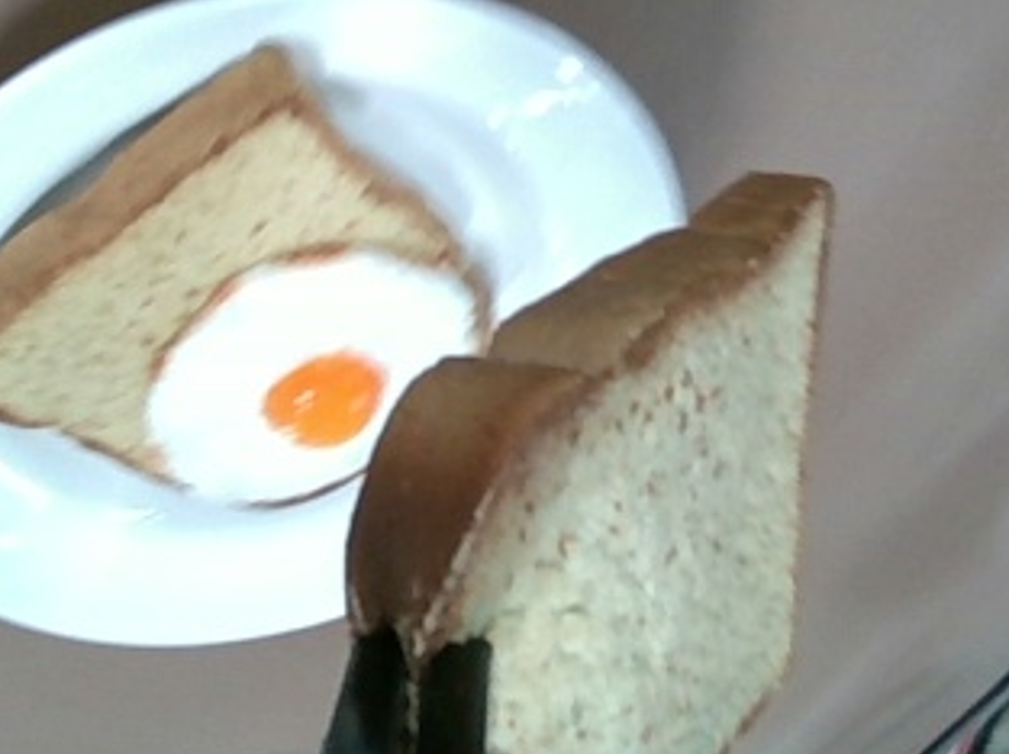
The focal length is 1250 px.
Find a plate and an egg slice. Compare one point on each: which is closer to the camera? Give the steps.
Plate: pixel (459, 91), depth ~ 31.3 cm
Egg slice: pixel (275, 391), depth ~ 34.9 cm
Depths: 31.3 < 34.9
Closer to the camera: plate
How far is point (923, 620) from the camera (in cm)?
62.3
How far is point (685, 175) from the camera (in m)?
0.38
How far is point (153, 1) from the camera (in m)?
0.29
